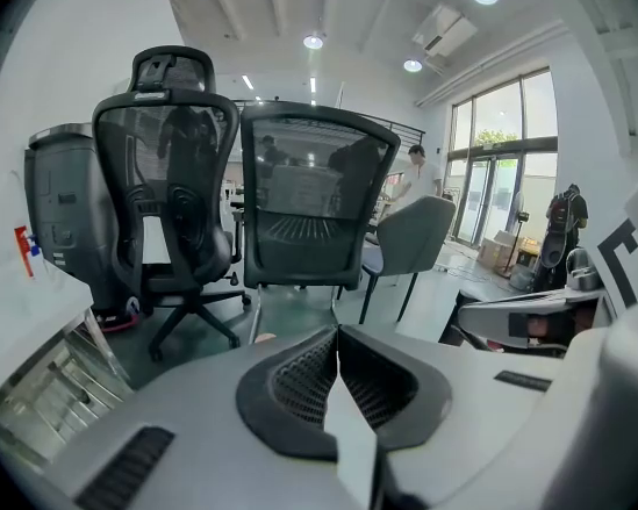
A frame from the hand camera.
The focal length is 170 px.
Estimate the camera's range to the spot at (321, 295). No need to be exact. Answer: 4 feet
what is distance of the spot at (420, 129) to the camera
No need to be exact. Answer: 15 feet
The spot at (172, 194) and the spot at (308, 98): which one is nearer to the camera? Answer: the spot at (172, 194)
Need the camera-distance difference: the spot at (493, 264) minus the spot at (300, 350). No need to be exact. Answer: 7 feet
